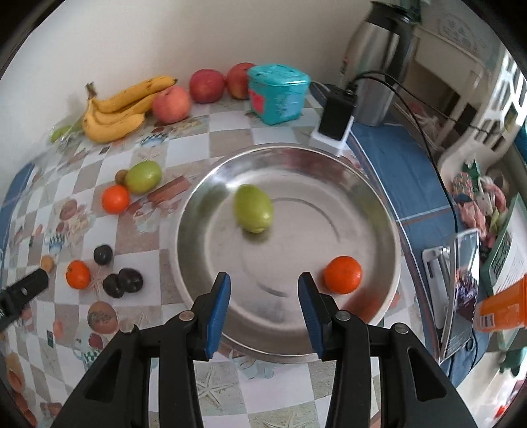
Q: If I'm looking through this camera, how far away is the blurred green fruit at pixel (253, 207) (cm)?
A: Roughly 19.2 cm from the viewpoint.
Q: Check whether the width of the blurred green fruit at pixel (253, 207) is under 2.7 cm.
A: No.
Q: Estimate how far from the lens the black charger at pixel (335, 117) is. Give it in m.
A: Roughly 0.217 m.
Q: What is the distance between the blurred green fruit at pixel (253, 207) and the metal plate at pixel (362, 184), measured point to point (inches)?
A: Best guess: 5.2 in.
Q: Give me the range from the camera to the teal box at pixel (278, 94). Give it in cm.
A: Its depth is about 24.4 cm.
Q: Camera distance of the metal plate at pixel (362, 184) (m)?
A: Estimated at 0.216 m.
